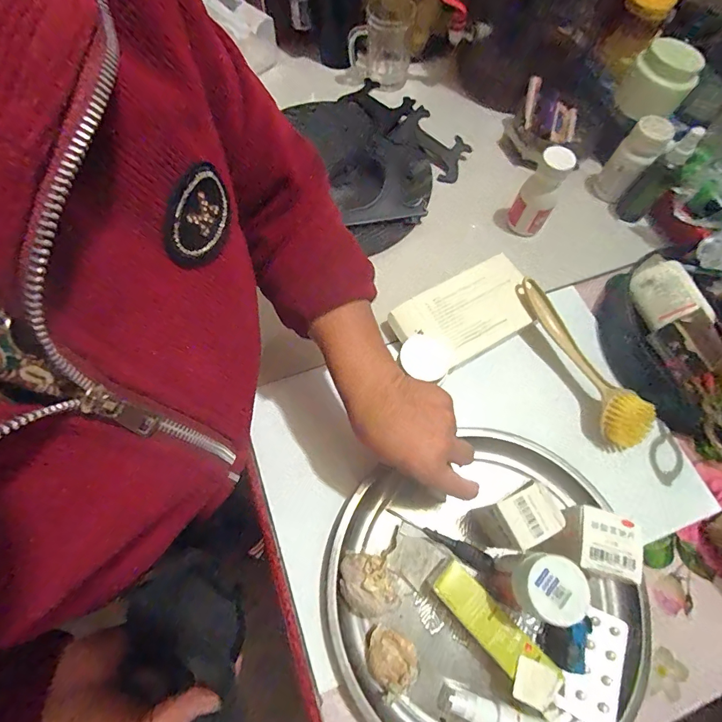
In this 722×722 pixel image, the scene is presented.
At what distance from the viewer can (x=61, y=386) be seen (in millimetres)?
145

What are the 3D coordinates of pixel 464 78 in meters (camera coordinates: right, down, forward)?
(0.171, -0.467, 0.685)

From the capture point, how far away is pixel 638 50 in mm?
568

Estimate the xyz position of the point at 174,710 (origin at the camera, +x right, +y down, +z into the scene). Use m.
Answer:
(-0.122, 0.229, 0.272)

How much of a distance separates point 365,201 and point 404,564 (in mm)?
445

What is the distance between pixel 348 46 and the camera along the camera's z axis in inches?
25.15

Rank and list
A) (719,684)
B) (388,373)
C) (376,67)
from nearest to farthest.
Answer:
(388,373), (719,684), (376,67)

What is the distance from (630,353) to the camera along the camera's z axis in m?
0.48

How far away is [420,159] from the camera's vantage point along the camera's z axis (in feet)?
1.98

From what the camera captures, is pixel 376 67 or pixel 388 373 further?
pixel 376 67

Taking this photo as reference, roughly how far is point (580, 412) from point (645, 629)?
210 mm

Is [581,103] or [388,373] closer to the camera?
[388,373]

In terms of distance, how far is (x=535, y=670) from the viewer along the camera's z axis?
1.131 ft

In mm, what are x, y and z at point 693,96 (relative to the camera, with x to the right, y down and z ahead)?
(443, -352, 553)

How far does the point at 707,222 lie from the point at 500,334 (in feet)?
1.02

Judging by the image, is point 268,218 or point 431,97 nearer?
point 268,218

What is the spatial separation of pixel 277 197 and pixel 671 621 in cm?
52.8

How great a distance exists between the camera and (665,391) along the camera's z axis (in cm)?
46.2

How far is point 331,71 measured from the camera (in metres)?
0.68

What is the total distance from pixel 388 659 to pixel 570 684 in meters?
0.17

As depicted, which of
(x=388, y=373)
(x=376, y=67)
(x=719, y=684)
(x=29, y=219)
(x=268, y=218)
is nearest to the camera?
(x=29, y=219)

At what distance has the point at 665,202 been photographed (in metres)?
0.55

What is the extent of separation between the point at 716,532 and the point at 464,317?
13.21 inches
